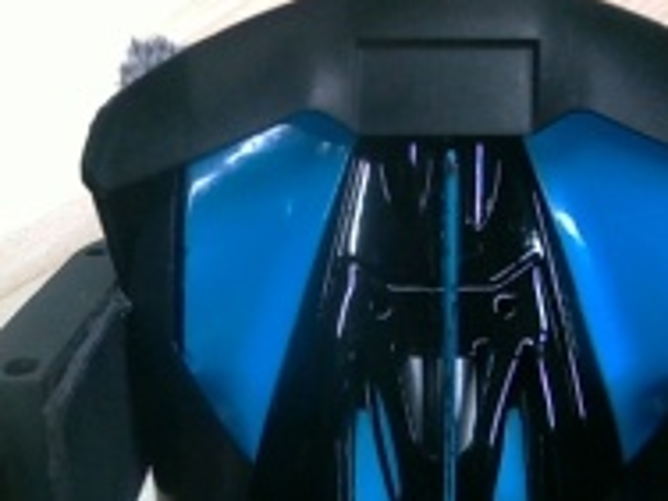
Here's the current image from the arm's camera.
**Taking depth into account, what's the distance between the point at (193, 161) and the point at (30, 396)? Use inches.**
About 1.0in, straight-line.

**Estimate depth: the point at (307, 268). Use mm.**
It's about 72mm away.

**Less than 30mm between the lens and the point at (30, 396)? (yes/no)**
No.

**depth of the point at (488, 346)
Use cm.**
About 7.1cm.

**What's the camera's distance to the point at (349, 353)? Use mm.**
That's 72mm.

